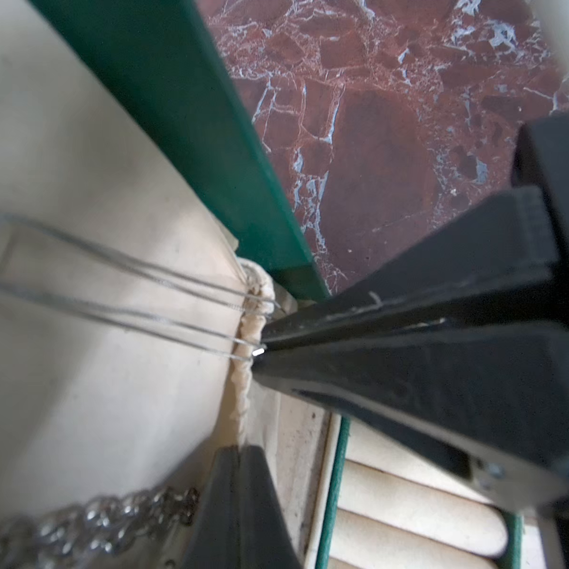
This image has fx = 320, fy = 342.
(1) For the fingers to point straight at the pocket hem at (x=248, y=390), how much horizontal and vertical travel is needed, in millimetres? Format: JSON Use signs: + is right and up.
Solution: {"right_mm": 3, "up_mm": 17}
